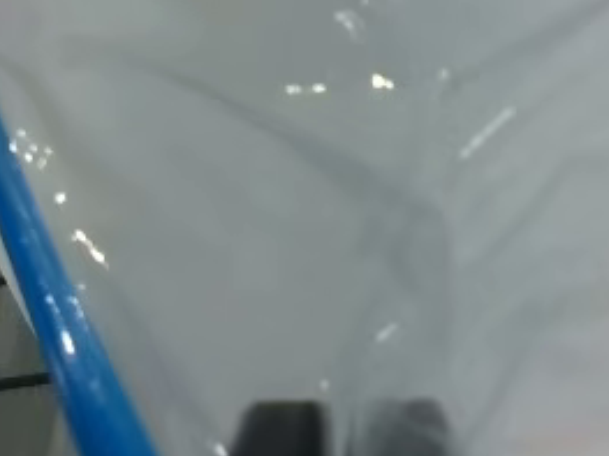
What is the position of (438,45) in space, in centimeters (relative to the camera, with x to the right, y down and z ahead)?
(3.5, -4.7, 35.8)

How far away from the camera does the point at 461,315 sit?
1.118ft

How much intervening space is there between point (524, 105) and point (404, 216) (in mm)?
49

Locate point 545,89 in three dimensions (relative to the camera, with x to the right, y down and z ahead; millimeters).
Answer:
(56, -33, 326)

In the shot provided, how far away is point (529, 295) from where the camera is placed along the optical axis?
0.325m

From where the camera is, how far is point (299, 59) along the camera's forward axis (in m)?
0.404

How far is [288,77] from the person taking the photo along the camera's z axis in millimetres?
407

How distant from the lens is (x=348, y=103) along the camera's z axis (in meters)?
0.385

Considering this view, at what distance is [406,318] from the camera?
35.6 centimetres

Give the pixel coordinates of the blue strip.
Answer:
(5, 184)

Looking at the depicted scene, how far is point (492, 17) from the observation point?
0.343 metres

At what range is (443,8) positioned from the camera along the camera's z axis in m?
0.356
